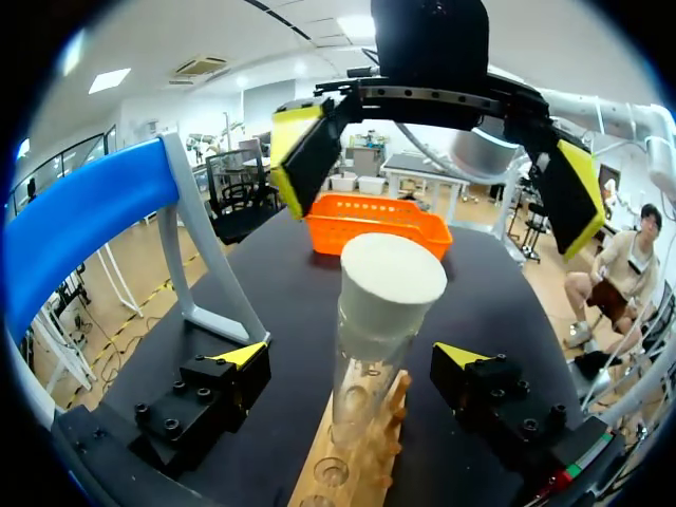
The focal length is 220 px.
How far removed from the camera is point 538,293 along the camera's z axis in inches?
58.37

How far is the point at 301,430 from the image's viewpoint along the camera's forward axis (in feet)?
0.594

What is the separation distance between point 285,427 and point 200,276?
187.0 centimetres

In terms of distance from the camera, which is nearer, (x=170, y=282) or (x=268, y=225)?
(x=268, y=225)

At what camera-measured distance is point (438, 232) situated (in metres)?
0.473

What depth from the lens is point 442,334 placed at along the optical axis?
29.4 centimetres

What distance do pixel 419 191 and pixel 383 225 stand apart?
141.13 inches

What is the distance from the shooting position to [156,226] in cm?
259.0

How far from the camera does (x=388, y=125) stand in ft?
13.413

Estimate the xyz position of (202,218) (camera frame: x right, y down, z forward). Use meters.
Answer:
(-0.142, -0.045, 0.182)

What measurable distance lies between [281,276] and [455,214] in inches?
123.38

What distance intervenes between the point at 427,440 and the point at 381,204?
0.473m

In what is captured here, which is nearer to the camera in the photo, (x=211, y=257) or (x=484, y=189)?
(x=211, y=257)

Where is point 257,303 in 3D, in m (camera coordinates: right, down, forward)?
(-0.147, 0.064, 0.338)

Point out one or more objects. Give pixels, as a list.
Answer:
- tube [382, 318]

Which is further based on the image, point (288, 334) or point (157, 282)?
point (157, 282)

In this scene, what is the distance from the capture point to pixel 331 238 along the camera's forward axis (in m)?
0.437

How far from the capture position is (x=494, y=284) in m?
0.391
